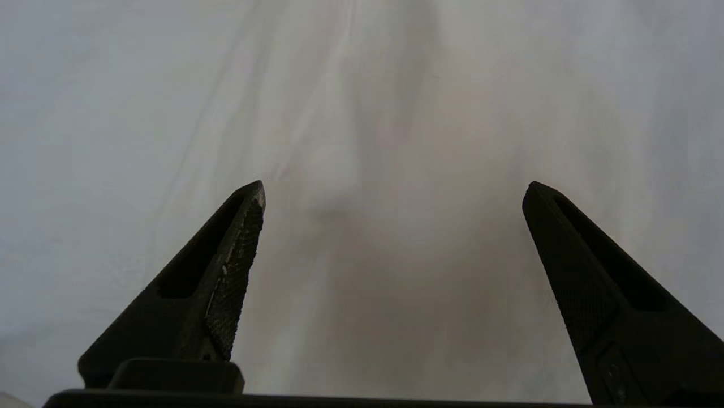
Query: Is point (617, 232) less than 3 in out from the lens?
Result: No.
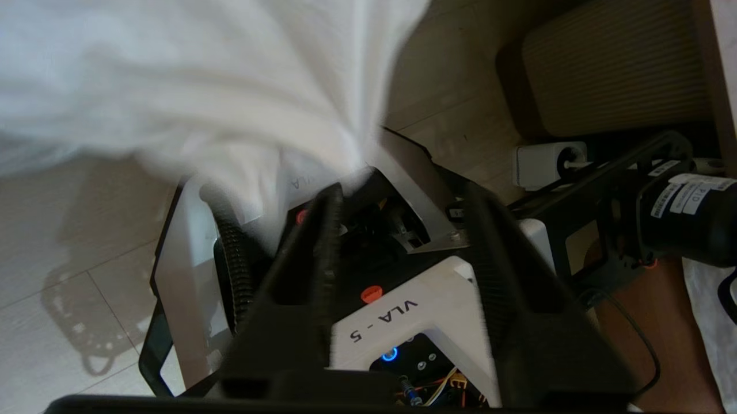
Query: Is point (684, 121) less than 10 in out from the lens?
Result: No.
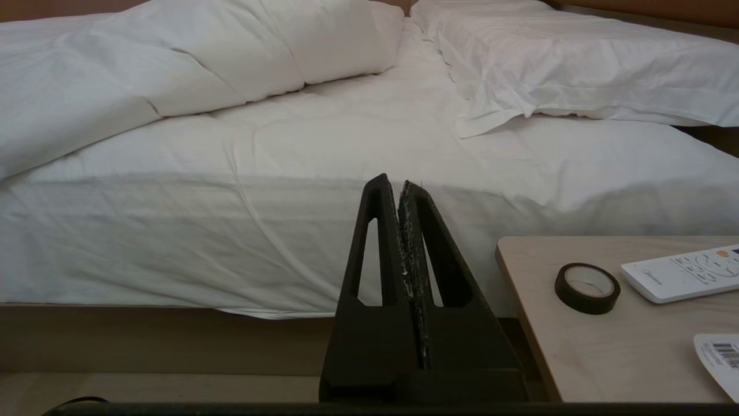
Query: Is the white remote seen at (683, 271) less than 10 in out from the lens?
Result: No.
